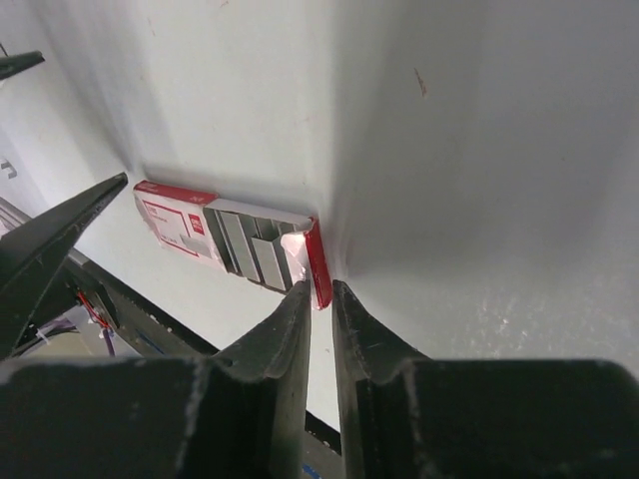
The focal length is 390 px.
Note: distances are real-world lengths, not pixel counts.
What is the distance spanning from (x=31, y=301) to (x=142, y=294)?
7.24 inches

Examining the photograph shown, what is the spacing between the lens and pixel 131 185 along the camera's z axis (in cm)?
24.1

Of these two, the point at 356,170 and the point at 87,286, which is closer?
the point at 356,170

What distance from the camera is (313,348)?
0.20 metres

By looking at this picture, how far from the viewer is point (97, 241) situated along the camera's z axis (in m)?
0.36

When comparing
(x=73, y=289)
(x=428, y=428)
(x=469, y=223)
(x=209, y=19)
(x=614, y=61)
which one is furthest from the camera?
(x=73, y=289)

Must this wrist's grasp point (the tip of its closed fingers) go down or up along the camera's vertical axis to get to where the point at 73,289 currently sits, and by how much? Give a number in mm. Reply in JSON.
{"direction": "down", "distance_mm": 42}

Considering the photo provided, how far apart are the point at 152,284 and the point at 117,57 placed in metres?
0.20

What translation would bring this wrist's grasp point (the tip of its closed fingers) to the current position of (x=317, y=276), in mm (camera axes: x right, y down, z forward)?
(-1, -4, 1)

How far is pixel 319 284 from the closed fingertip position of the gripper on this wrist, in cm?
0.3

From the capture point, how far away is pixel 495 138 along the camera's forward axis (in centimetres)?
9.0

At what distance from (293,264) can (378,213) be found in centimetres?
4.5

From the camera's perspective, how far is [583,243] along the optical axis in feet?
0.29

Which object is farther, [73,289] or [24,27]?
[73,289]

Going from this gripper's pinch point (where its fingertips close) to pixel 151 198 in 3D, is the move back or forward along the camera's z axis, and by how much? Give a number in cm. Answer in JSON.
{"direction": "forward", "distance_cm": 5.9}

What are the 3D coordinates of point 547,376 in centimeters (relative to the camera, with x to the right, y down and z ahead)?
(1.9, 1.2, 3.3)

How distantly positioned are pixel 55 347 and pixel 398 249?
75.4cm

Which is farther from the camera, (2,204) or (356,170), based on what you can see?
(2,204)

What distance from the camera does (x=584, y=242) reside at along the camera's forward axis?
0.293ft

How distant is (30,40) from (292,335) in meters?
0.25

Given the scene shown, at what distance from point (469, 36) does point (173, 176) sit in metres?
0.16

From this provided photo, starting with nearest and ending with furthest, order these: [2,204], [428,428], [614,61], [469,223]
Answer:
[428,428] < [614,61] < [469,223] < [2,204]

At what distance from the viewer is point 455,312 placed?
0.13 metres

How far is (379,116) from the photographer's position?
0.349 feet

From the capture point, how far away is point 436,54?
0.290ft

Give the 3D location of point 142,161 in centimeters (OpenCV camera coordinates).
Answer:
(-10.0, -4.5, 21.4)

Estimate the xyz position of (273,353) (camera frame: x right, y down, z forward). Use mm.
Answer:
(-10, 22, 78)
